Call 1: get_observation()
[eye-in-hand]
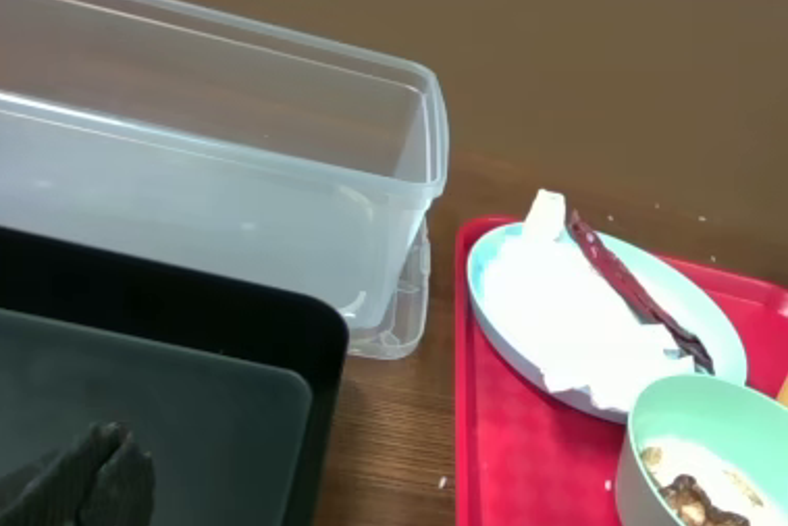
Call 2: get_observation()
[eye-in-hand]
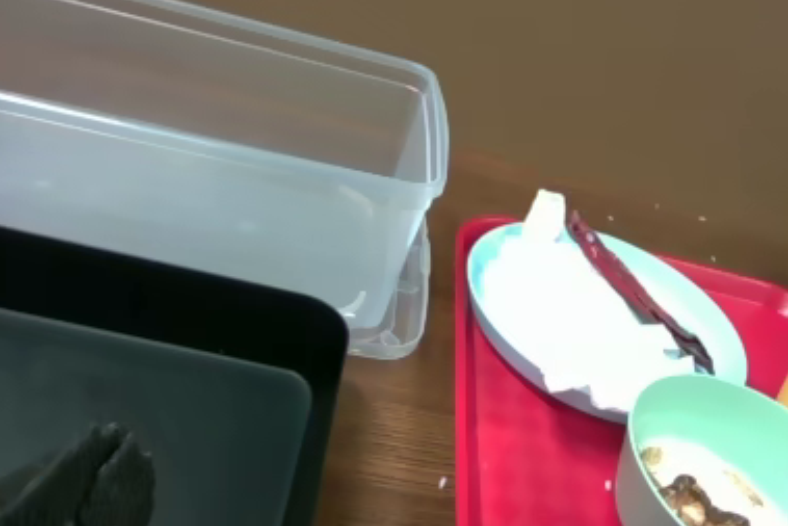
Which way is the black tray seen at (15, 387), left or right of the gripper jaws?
Left.

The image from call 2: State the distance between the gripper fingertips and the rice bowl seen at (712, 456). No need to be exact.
0.29 meters.

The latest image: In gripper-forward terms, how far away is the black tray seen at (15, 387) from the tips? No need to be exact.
0.15 meters.

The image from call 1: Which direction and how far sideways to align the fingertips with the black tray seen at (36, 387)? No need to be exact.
0.18 meters left.

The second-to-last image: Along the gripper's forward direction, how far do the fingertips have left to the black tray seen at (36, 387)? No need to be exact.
0.15 meters.

